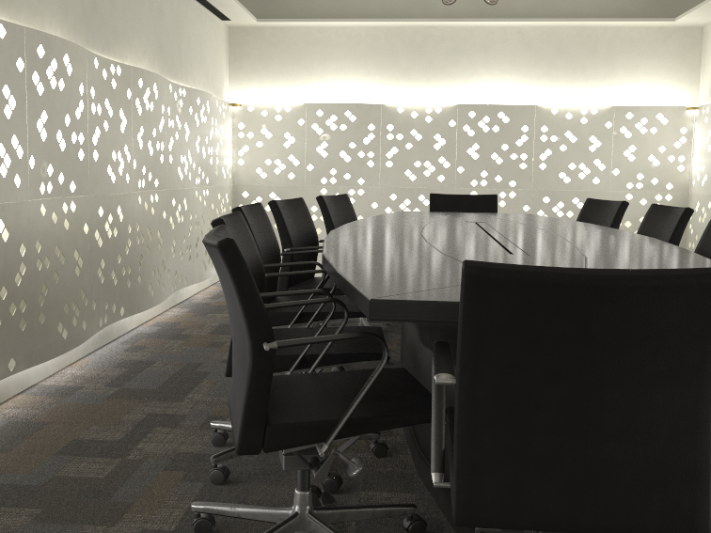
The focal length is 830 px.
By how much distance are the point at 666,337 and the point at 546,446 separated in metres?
0.26

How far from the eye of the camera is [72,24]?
368cm

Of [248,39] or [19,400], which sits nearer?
[19,400]

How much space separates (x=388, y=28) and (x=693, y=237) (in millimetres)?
2843

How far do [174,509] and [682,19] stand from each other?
5.48 metres

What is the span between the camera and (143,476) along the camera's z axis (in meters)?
2.41

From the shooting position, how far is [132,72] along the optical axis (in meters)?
4.29

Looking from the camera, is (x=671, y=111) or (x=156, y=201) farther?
(x=671, y=111)

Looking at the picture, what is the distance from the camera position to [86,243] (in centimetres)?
375

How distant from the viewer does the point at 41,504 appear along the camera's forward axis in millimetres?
2192

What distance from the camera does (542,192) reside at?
6.54 metres

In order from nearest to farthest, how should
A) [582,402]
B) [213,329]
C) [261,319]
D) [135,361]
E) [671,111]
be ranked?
[582,402], [261,319], [135,361], [213,329], [671,111]

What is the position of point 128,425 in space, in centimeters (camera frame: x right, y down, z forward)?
(-79, 55, 287)

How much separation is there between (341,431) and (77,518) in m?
0.83

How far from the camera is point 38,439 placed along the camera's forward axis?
2708mm

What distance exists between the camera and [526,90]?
6607 millimetres

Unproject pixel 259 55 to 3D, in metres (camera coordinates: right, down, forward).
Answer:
(-0.78, -1.70, 6.72)

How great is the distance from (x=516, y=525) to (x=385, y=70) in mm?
5657

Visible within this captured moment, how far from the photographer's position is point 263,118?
21.8 feet

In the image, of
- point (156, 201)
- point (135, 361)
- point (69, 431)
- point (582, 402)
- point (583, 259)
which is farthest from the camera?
point (156, 201)

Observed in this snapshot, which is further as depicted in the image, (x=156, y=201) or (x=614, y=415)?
(x=156, y=201)

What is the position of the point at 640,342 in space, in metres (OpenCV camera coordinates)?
(0.44, 0.12, 1.31)

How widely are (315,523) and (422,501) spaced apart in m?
0.46
